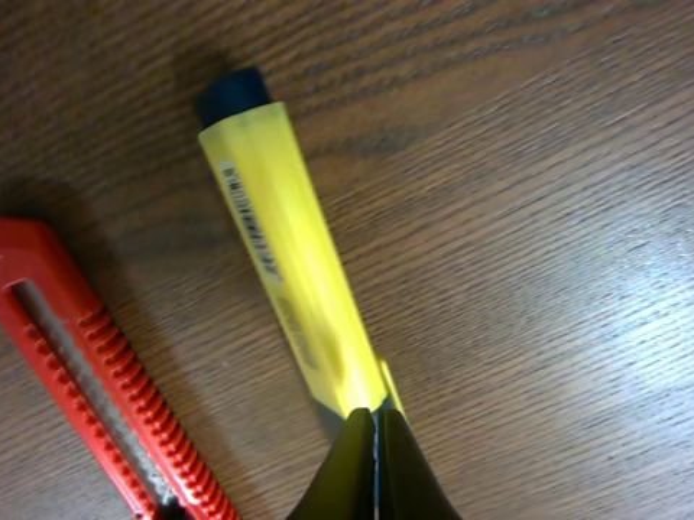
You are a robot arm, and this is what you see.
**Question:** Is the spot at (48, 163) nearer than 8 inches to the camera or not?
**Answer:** Yep.

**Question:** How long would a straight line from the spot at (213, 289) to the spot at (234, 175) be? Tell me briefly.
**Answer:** That's roughly 1.6 inches.

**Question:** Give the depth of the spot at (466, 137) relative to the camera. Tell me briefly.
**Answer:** It's roughly 4.5 inches from the lens.

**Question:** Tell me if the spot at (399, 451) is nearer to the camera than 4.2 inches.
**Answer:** Yep.

